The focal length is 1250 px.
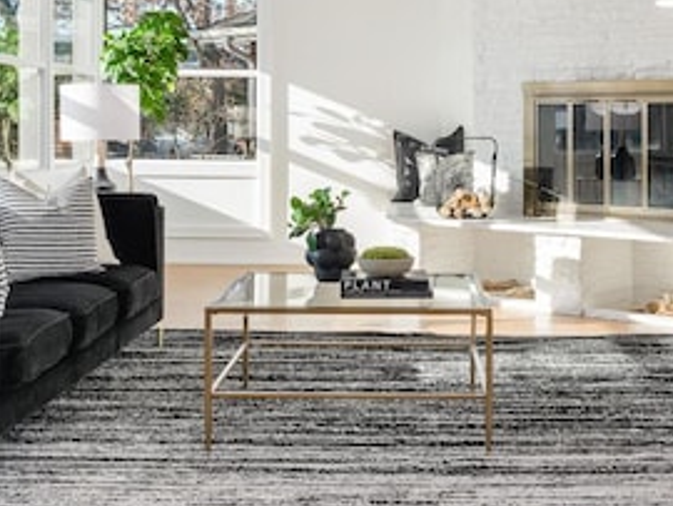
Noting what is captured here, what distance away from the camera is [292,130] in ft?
30.4

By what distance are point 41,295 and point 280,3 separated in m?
5.00

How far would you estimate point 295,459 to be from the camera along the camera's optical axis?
402cm

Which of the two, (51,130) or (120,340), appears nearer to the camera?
(120,340)

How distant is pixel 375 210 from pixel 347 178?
31 centimetres

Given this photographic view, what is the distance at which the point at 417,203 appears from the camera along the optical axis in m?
8.00

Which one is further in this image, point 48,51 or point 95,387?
point 48,51

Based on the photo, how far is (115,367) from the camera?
546 centimetres

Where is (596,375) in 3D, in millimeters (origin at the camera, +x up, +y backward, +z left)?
(-507, -5248, -1090)

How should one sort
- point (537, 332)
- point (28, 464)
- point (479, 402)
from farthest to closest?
point (537, 332) > point (479, 402) > point (28, 464)

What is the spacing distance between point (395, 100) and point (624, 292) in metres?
2.71

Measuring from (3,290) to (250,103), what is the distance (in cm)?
536

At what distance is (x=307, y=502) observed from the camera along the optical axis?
3.57 meters

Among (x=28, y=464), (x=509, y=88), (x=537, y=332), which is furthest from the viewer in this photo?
(x=509, y=88)

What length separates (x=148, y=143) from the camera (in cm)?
953

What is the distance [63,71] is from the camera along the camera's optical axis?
8733 millimetres

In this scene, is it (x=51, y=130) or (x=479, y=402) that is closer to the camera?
(x=479, y=402)

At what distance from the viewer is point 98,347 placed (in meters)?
4.83

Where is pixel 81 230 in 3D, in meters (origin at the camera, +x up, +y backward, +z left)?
(0.10, -5.25, 1.06)

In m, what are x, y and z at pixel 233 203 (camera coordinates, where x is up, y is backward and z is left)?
(0.38, -9.41, 0.77)

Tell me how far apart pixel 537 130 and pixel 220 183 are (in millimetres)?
2806

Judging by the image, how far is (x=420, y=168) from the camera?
8.40 m

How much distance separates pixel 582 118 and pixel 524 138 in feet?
1.32
